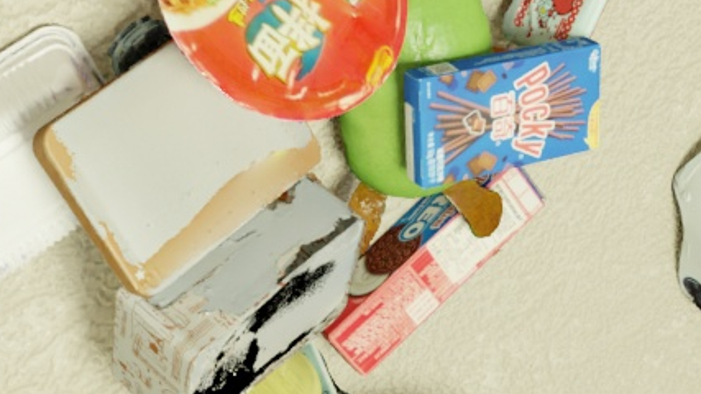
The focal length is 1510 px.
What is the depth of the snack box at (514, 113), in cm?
110.7
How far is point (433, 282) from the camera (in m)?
1.187
